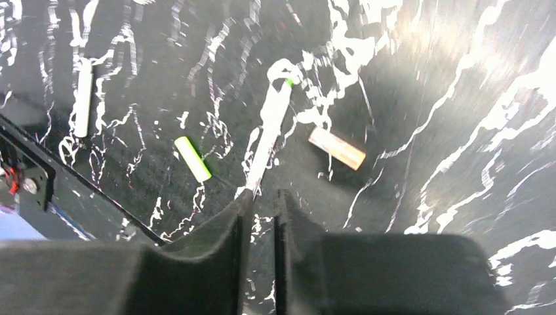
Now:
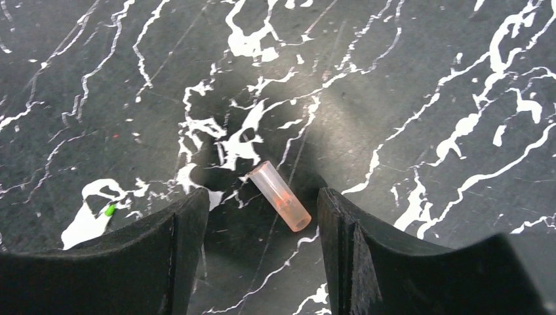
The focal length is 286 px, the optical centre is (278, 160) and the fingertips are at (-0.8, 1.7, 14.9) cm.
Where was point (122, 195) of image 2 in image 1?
[296, 71]
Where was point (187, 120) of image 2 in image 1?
out of view
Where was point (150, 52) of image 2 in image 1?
out of view
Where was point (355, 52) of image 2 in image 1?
out of view
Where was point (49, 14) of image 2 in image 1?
out of view
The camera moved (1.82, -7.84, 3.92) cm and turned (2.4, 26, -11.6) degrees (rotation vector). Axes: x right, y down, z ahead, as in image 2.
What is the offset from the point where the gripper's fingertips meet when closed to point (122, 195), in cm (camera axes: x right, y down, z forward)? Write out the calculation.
Same point in image 1: (296, 71)
Lens distortion: small
Corrected for the turn = (296, 71) rotated by (-2.4, -26, 11.6) degrees = (180, 71)
Parallax in y = 71 - 195 = -124 px
Pixels from centre = 71 - 160 = -89 px
Depth = (focal length * move down - pixels from centre * move ahead) / parallax = (286 * (-7.84) - (-89) * 3.92) / (-124) = (-2242.24 - (-348.88)) / (-124) = -1893.36 / (-124) = 15.3 cm
Right of the camera = (x - centre x) * depth / focal length = (122 - 278) * 15.3 / 286 = -8.3 cm
Down from the camera = (y - centre y) * depth / focal length = (195 - 160) * 15.3 / 286 = 1.9 cm
Offset = (right, down, depth) - fingertips = (-8.3, 1.9, 15.3) - (-0.8, 1.7, 14.9) = (-7.5, 0.2, 0.4) cm
Between the fingers? no
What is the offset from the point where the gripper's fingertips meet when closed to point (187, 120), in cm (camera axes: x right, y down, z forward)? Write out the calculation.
Same point in image 1: out of view, so can't triangulate
Depth: about 14.5 cm
Right of the camera = (x - centre x) * depth / focal length = (187 - 278) * 14.5 / 286 = -4.6 cm
Down from the camera = (y - centre y) * depth / focal length = (120 - 160) * 14.5 / 286 = -2.0 cm
Offset = (right, down, depth) - fingertips = (-4.6, -2.0, 14.5) - (-0.8, 1.7, 14.9) = (-3.8, -3.7, -0.4) cm
Between the fingers? no
